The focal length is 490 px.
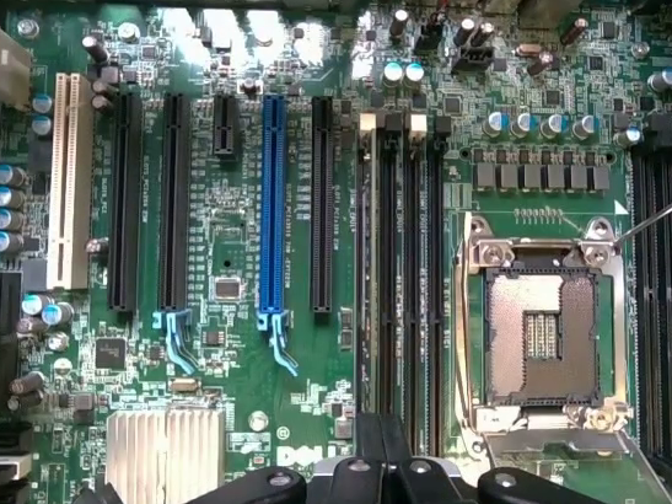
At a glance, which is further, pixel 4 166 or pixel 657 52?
pixel 657 52

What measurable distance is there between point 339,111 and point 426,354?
11.2cm

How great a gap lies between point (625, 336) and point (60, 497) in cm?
25.0

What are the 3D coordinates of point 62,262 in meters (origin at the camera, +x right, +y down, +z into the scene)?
(-0.108, 0.004, 0.190)

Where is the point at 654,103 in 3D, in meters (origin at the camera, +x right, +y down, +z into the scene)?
(0.147, -0.068, 0.219)

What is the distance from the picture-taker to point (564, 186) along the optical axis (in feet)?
0.69

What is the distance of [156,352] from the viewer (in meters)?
0.20

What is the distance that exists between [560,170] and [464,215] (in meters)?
0.04

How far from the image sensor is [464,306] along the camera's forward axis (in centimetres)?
20.8

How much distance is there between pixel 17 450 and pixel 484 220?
215mm

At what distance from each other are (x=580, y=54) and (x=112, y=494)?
10.20 inches

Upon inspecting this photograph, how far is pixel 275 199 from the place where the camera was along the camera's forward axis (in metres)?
0.20

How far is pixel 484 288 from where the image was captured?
8.23 inches

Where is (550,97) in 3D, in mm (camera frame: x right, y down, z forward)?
(97, -70, 215)

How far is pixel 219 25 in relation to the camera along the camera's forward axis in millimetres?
212

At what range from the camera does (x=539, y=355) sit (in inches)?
8.24

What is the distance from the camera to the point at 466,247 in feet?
0.67

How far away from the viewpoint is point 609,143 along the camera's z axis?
0.22 m
